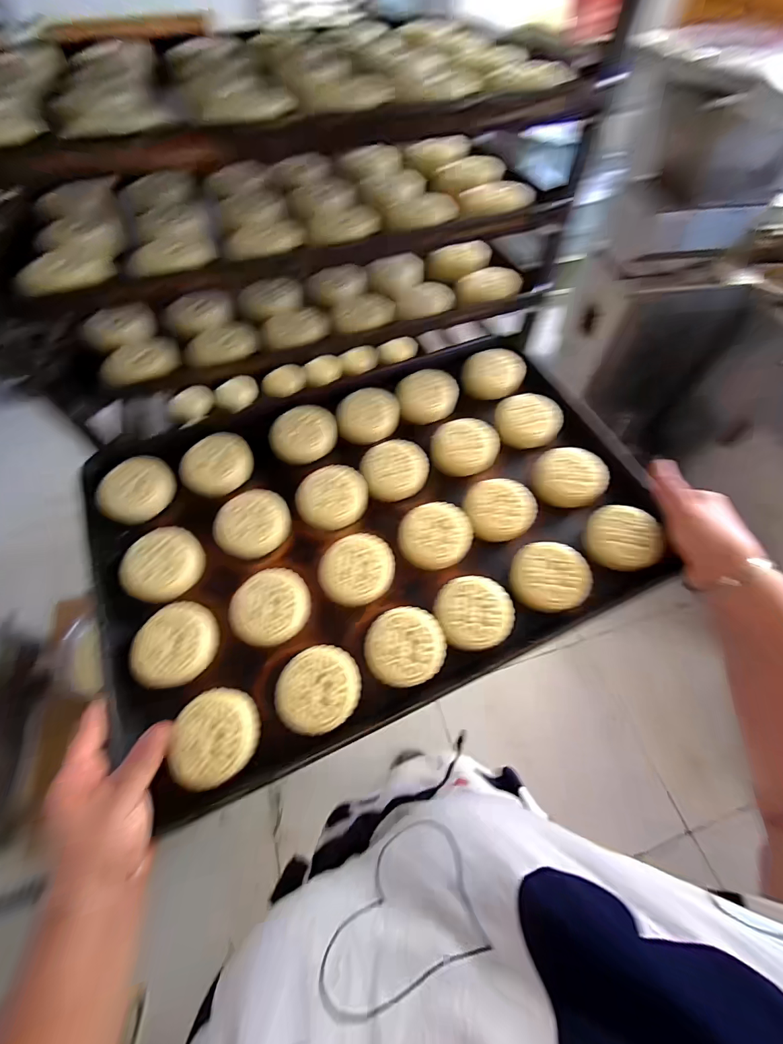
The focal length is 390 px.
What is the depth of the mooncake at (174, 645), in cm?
37.6
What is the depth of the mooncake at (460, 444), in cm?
48.7
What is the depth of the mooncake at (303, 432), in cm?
49.1
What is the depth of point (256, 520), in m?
0.422
